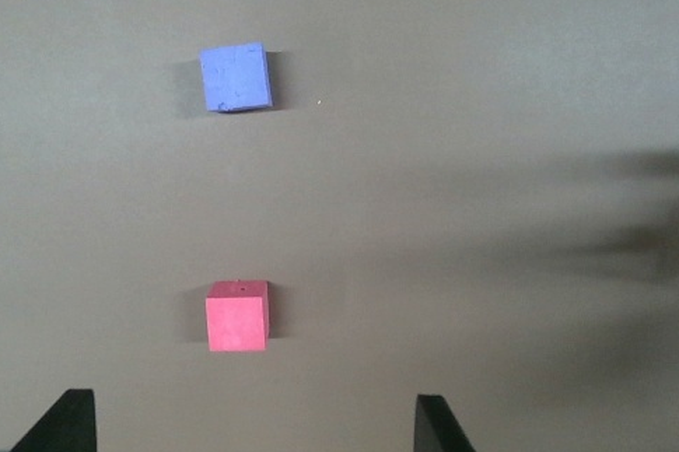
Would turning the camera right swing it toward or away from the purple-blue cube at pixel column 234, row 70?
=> Away from
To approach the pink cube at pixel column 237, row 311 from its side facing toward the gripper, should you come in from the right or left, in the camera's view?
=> Right
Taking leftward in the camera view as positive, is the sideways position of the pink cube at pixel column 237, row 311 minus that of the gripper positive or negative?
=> Positive
